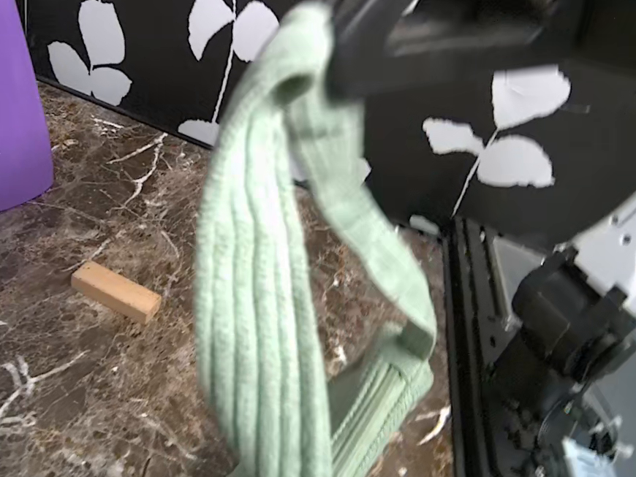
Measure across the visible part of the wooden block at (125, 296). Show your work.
Real size ≈ 7.9 cm
Opposite edges: (75, 271), (155, 312)
Size in pixels = √((155 - 75)² + (312 - 271)²) = 90 px
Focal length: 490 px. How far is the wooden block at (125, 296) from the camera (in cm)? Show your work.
Depth = focal length · real size / size in pixels = 490 · 7.9 / 90 = 43.0 cm
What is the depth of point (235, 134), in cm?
8.9
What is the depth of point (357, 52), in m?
0.097
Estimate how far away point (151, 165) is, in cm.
61.5
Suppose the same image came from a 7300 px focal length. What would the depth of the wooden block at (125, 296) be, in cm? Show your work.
Depth = focal length · real size / size in pixels = 7300 · 7.9 / 90 = 640.8 cm
